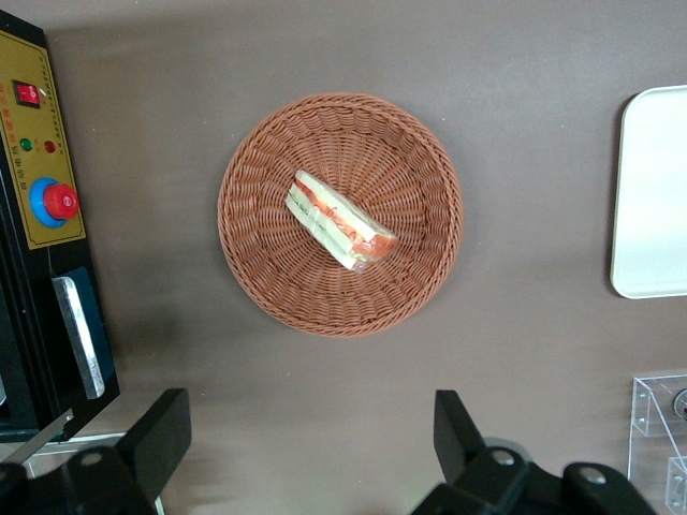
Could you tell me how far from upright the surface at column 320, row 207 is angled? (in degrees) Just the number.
46
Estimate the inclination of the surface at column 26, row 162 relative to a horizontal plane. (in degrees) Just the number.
88
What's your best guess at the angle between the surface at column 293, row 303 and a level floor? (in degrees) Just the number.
57
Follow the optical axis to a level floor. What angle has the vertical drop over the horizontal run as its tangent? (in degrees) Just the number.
77
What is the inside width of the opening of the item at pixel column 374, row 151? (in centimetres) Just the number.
27.4
